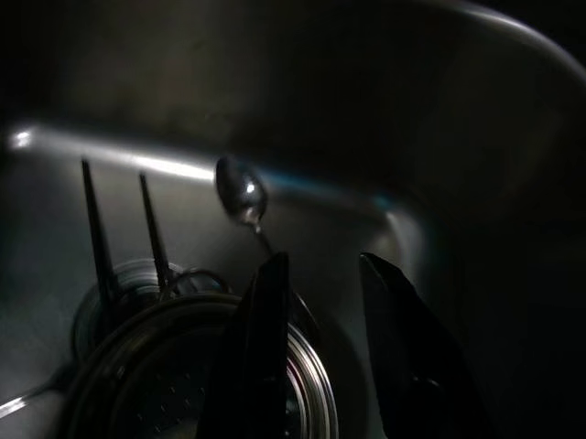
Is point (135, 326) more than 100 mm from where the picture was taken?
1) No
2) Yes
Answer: 2)
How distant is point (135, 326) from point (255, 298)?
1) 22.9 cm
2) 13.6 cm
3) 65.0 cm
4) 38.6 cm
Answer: 2)
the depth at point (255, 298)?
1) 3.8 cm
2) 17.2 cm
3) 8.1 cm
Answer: 3)
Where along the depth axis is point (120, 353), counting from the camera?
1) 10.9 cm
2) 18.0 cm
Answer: 2)
